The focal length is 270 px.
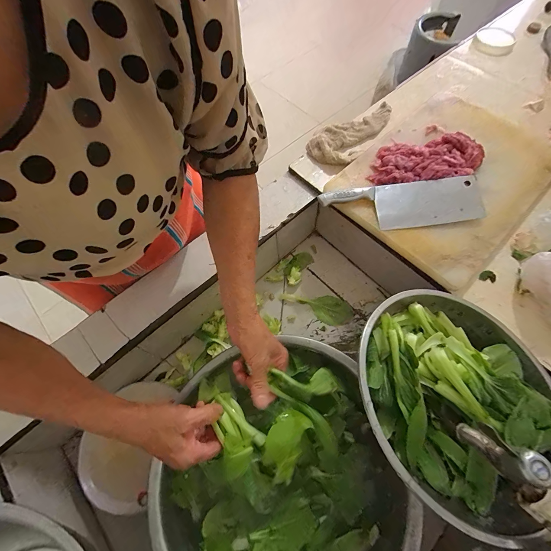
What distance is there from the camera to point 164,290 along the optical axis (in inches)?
19.11

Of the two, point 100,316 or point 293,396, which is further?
point 100,316

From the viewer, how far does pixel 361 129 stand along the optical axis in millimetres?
616

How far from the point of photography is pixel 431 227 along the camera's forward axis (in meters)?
0.484

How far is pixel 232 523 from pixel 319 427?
195 millimetres

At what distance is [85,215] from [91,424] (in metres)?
0.227

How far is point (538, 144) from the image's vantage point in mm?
585

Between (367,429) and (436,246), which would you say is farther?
(436,246)

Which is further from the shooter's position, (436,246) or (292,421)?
(436,246)

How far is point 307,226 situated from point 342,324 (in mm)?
238

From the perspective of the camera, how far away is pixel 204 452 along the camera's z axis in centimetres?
33.7

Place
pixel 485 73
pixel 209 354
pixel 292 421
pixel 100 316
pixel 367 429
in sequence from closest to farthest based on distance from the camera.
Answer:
pixel 292 421, pixel 367 429, pixel 100 316, pixel 209 354, pixel 485 73

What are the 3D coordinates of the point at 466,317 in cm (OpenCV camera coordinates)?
(31.8, 7.0, 44.4)

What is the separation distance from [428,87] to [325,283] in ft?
1.907

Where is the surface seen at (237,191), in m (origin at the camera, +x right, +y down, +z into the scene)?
(-0.048, -0.106, 0.339)

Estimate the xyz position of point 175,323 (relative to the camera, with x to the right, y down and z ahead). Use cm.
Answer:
(-19.0, 9.2, 50.7)

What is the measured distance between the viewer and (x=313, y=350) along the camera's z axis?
1.519ft

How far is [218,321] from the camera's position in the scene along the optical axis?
0.576m

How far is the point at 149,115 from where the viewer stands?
0.193 meters

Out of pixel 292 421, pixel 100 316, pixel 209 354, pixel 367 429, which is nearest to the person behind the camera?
pixel 292 421

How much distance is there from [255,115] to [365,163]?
30.7cm

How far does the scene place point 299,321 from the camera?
0.589 meters

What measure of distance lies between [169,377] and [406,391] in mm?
436
